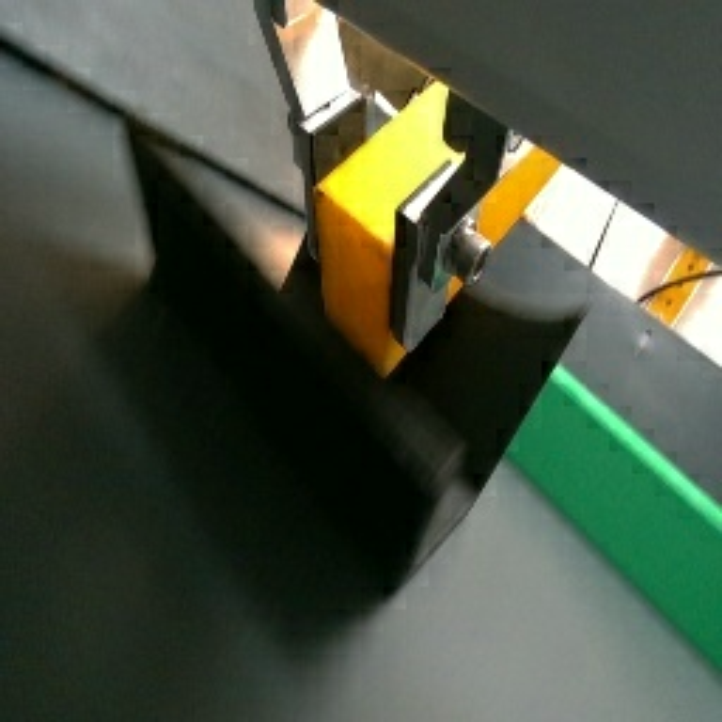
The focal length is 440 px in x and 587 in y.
Distance of pixel 635,480 from the lens? Roughly is fine.

around 10 inches

Estimate how far from the lens pixel 557,370 is. Roughly is fine.

around 11 inches

Which of these is closer to the viewer: pixel 348,260 or pixel 88,215?

pixel 348,260

Pixel 506,353 is how far from the camera? Roughly is fine.

around 7 inches

